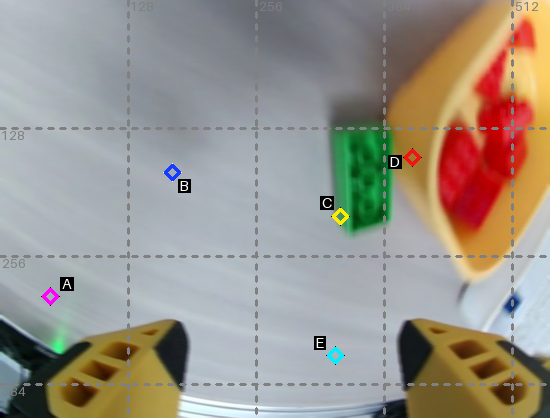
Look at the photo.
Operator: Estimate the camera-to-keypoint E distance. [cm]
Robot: 26.3
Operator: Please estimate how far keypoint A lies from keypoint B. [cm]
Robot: 15.3
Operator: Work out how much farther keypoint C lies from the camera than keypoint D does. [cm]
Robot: 4.3
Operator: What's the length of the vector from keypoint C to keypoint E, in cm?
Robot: 16.8
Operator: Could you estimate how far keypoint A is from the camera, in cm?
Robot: 15.7
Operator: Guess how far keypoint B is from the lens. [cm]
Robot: 15.5
